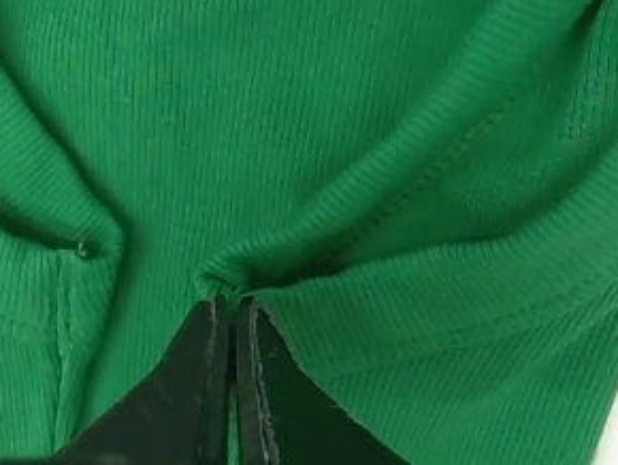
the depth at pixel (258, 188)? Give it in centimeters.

17.8 cm

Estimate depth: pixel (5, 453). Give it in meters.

0.197 m

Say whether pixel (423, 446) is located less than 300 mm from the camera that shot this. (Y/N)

Y

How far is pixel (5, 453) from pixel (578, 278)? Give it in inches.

5.4 in

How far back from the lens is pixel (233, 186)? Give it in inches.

7.0 in

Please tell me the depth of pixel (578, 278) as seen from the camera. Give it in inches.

6.3 in

